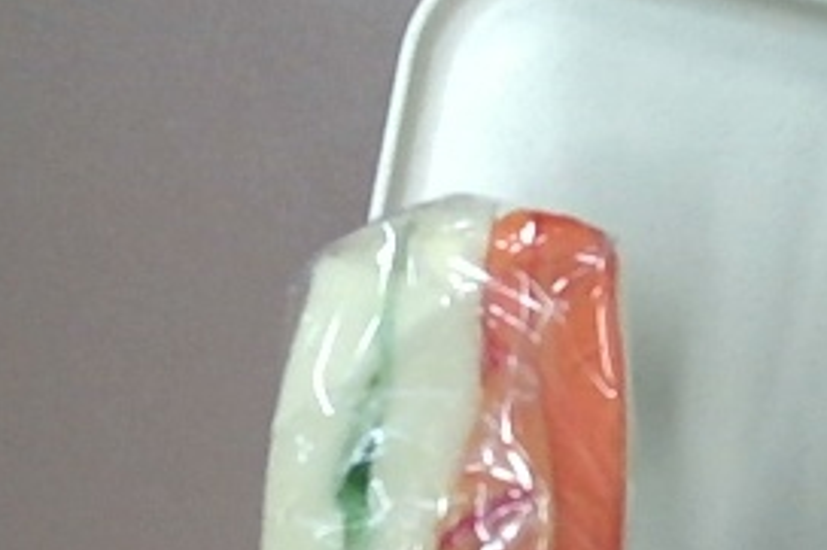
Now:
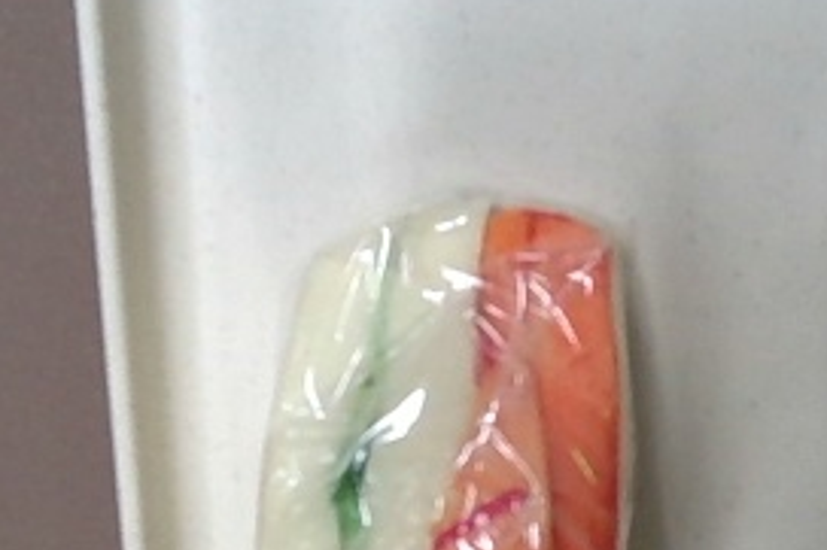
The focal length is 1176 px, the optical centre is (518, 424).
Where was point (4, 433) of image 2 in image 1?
[233, 427]
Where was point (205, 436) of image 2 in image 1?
hidden
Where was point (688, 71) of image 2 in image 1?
[716, 308]
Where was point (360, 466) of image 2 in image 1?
moved
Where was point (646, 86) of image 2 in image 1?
[690, 311]
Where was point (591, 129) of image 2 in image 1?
[654, 327]
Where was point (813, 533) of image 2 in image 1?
out of view
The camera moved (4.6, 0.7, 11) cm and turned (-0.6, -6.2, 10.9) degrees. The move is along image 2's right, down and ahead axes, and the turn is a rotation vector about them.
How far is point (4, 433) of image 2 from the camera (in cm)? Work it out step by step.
In image 1: (233, 427)
Lens distortion: small
Corrected for the turn = (233, 427) rotated by (0.6, 6.2, -10.9) degrees = (368, 456)
Disparity in x = 368 - 4 = 364 px
Pixels from centre = 368 - 518 = -150 px
Depth = (focal length * move right - pixels from centre * move ahead) / disparity = (1176 * 4.6 - (-150) * 11) / 364 = (5409.6 - (-1650)) / 364 = 7059.6 / 364 = 19.4 cm
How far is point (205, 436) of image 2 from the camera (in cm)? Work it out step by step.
In image 1: hidden, so can't triangulate
Depth: about 18.4 cm
